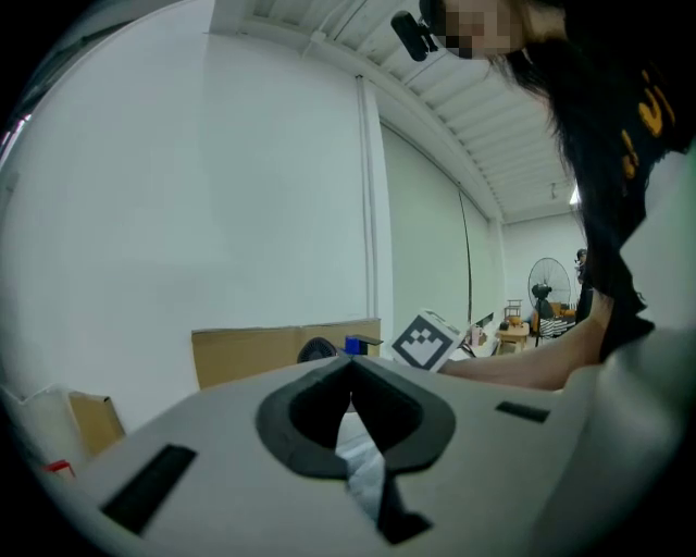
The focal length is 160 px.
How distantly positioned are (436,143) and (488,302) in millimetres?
2669

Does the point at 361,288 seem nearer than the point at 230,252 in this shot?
No

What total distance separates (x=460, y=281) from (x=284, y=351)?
73.23 inches

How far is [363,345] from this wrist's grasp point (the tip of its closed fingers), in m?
0.356

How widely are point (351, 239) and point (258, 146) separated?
485mm

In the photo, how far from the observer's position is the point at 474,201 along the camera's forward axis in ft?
7.507

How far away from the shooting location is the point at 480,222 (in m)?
2.400

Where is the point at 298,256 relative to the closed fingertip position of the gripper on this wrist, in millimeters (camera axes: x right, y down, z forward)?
(-168, -120, 391)

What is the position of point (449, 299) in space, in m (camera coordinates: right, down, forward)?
(0.971, 0.219, 1.440)

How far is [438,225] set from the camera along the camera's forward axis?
140.8cm

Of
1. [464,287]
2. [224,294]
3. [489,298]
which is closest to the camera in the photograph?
[224,294]

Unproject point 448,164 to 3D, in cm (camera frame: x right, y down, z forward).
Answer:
(122.1, -138.8, 160.7)

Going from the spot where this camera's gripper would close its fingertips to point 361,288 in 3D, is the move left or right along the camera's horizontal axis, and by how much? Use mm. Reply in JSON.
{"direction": "right", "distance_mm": 39}

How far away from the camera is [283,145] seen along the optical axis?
1.585 ft

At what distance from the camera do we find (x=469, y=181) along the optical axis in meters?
1.875

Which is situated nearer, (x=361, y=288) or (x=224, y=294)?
(x=224, y=294)

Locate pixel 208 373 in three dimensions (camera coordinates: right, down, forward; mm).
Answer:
(-376, 258, 318)

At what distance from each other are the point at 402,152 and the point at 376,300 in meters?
1.378

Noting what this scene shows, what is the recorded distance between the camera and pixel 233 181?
15.55 inches

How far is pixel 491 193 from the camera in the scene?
2.323 metres

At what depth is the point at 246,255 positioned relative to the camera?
41.6cm

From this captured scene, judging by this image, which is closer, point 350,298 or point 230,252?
point 230,252

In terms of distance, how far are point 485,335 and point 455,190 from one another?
1.894 meters

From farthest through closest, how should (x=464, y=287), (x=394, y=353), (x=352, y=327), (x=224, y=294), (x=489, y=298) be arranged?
(x=489, y=298) > (x=464, y=287) > (x=352, y=327) > (x=224, y=294) > (x=394, y=353)

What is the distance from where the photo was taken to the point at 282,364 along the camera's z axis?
1.370ft

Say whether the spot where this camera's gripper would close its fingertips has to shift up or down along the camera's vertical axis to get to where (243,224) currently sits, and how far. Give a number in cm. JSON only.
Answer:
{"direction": "up", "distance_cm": 20.5}

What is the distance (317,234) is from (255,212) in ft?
0.686
